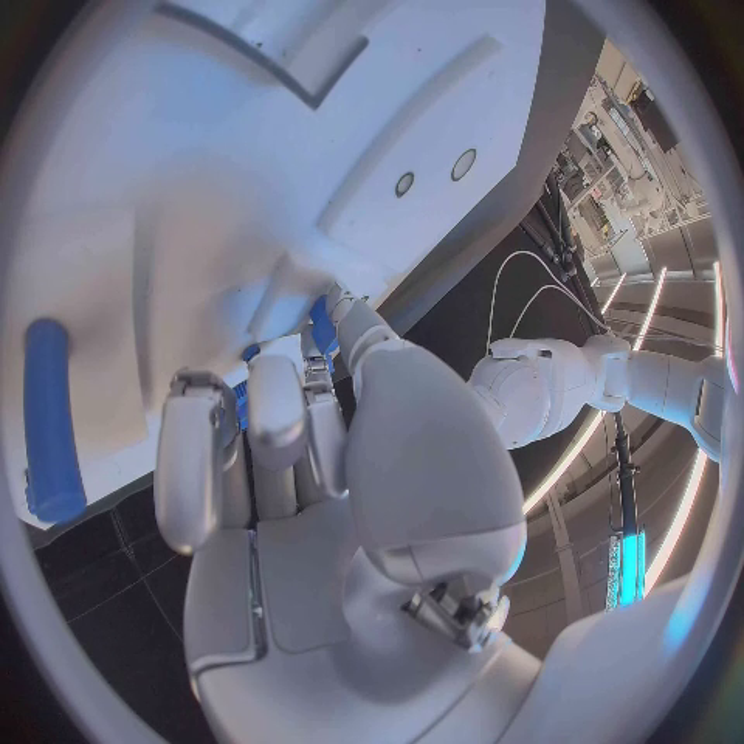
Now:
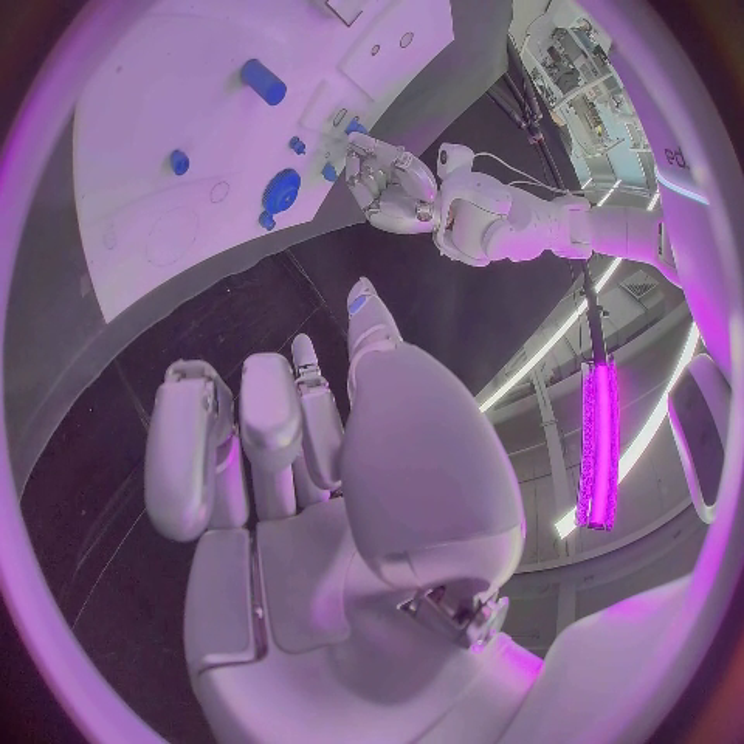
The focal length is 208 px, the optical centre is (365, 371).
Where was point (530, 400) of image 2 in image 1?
[543, 522]
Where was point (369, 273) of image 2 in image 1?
hidden
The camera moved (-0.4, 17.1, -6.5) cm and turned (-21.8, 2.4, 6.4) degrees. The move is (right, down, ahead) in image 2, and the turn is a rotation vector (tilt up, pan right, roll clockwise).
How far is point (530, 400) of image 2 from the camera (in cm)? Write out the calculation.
Match in image 1: (543, 522)
Lens distortion: too large to triangulate
Depth by eye ≈ 242.4 cm
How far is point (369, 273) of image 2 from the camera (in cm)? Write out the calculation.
Match in image 1: hidden, so can't triangulate
Depth by eye ≈ 98.4 cm
